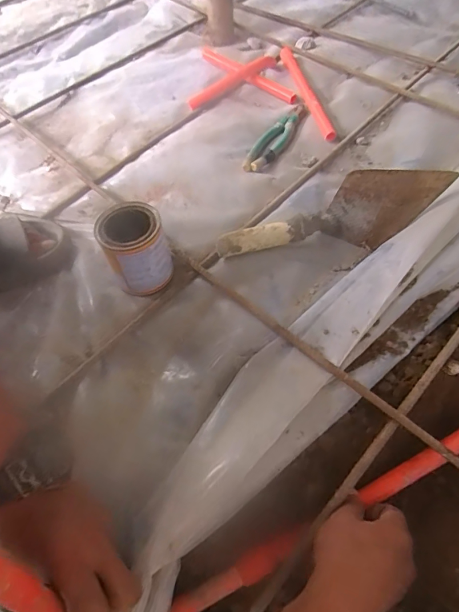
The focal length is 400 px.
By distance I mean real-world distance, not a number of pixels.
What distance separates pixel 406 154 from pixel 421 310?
34.4 centimetres

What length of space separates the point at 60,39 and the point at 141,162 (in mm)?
665

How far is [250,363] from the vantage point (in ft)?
1.57

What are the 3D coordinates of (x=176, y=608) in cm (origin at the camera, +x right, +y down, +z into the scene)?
(-5.1, 29.5, 39.2)

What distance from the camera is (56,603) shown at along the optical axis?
0.29 meters

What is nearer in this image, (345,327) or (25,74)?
(345,327)

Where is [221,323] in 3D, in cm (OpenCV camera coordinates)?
(-1.0, 2.3, 53.0)

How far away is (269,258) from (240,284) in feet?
0.20

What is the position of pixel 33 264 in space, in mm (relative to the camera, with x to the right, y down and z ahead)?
(-298, -64, 615)

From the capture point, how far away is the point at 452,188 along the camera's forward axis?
56.7 cm

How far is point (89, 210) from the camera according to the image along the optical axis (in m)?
0.70

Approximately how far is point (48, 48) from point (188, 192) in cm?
76.4

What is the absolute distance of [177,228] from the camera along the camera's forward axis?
0.64 m

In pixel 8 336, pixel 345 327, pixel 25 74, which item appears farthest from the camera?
pixel 25 74

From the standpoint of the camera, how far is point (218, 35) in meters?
0.98

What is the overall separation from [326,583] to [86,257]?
1.732 feet

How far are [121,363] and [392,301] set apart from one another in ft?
1.15

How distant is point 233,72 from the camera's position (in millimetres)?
879

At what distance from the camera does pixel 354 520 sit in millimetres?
365

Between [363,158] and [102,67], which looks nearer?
[363,158]

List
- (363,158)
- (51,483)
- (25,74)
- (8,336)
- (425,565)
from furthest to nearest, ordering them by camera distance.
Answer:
(25,74) → (363,158) → (8,336) → (425,565) → (51,483)

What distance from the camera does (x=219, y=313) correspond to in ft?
1.77

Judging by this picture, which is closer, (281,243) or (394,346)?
(394,346)
